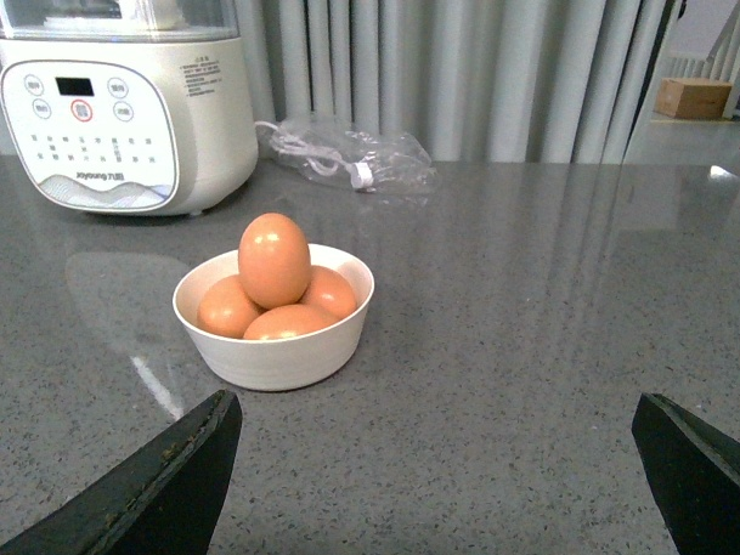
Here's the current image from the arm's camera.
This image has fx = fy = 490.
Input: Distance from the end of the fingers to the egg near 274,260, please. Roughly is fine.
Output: 8in in a straight line.
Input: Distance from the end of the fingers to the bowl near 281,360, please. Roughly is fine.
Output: 7in in a straight line.
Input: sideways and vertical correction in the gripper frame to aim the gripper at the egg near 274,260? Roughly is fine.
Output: It's 3in left and 2in down.
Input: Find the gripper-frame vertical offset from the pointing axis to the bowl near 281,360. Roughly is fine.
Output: Go 3in down.
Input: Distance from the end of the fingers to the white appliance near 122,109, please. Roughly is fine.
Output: 17in in a straight line.
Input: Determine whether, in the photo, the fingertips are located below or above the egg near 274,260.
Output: In the photo, the fingertips are below the egg near 274,260.
